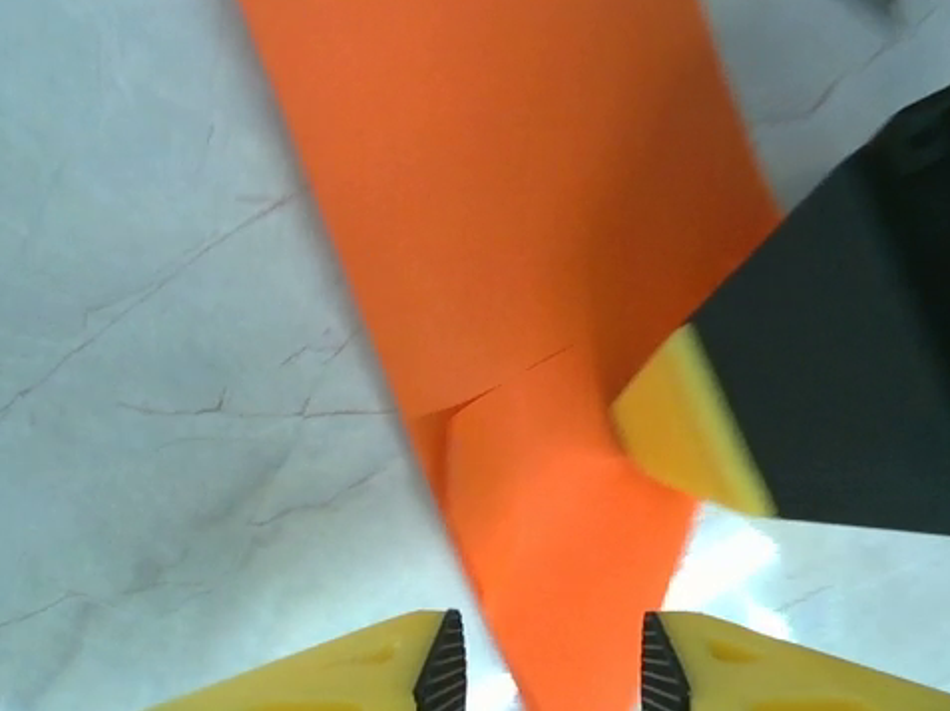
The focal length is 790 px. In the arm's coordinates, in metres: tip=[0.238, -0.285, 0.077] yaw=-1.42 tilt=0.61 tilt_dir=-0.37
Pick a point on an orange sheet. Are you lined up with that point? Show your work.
Orange sheet: pixel (484, 44)
Spot straight below the gripper: (443, 556)
Error right in the image: about 0.008 m
Error up in the image: about 0.103 m
Image right, in the arm's axes = (cos(yaw), sin(yaw)) = (cos(-1.42), sin(-1.42)) = (0.150, -0.989)
Image up, in the arm's axes = (-sin(yaw), cos(yaw)) = (0.989, 0.150)
Move = error right * image right + error up * image up = 0.008 * (0.150, -0.989) + 0.103 * (0.989, 0.150) = (0.103, 0.008) m
Target = tip + move = (0.238, -0.285) + (0.103, 0.008) = (0.341, -0.277) m
Distance to move = sqrt(0.103^2 + 0.008^2) = 0.103 m
Lined up (within 0.02 m)? 0.103 >= 0.02, so no
